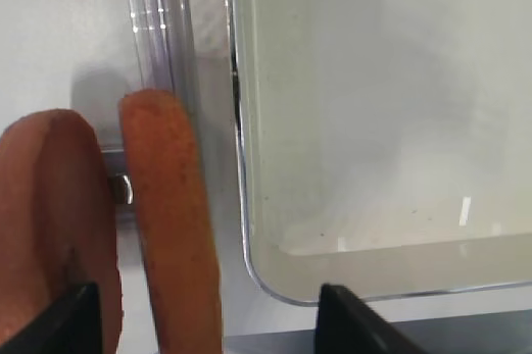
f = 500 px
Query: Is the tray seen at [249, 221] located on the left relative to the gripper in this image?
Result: No.
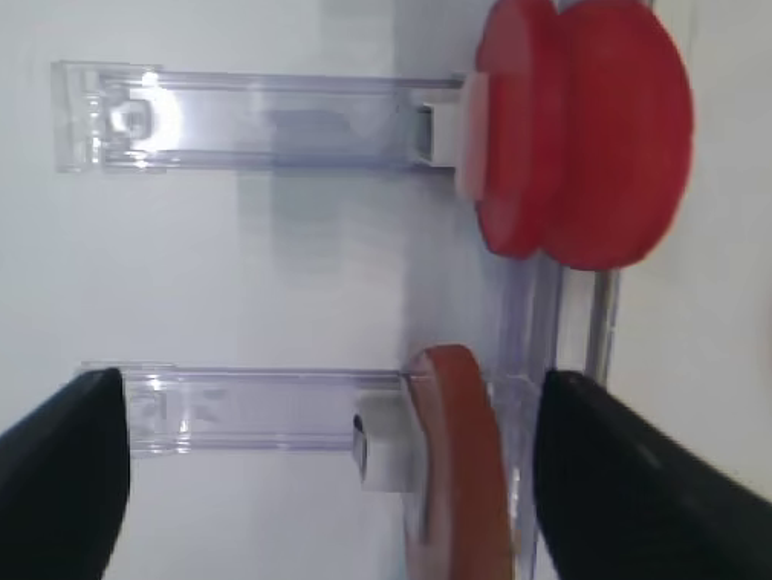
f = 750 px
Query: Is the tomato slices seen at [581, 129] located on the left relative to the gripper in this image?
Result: No.
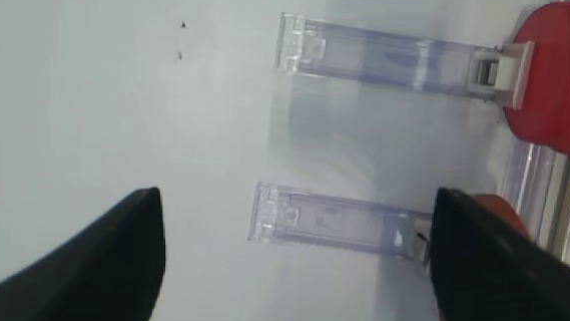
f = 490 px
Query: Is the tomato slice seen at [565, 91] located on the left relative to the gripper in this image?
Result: No.
